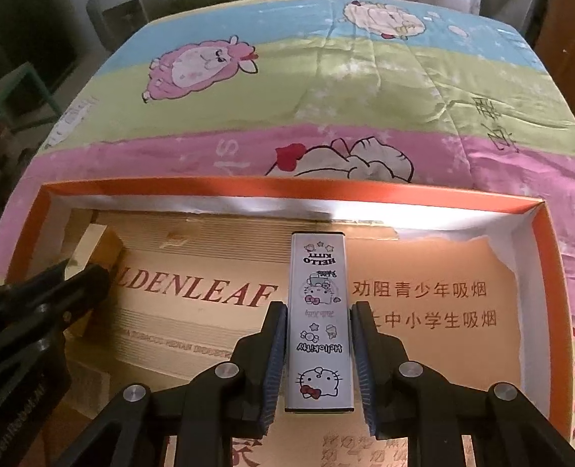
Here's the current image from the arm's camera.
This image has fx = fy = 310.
(1) Judging by depth only, is the hello kitty case seen at column 320, row 324 nearer to the viewer than the orange box seen at column 277, row 190? Return a boolean.
Solution: true
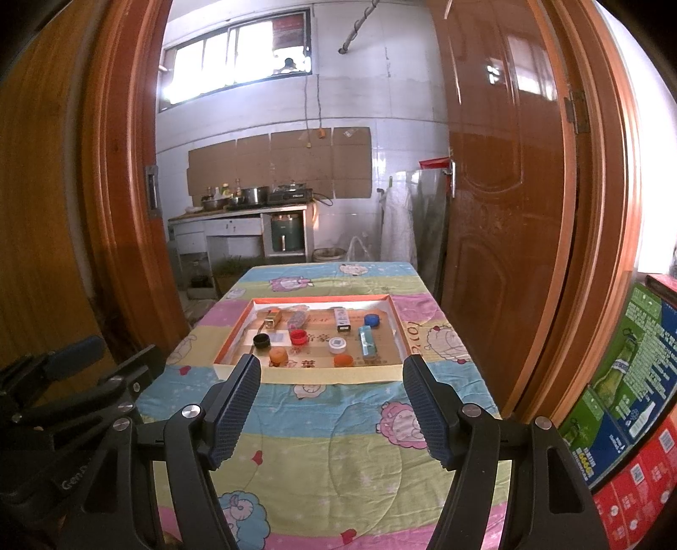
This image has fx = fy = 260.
(2) Judging by depth only, is the shallow cardboard tray seen at column 330, row 375 nearer to the viewer than point column 278, row 204? Return a boolean.
Solution: true
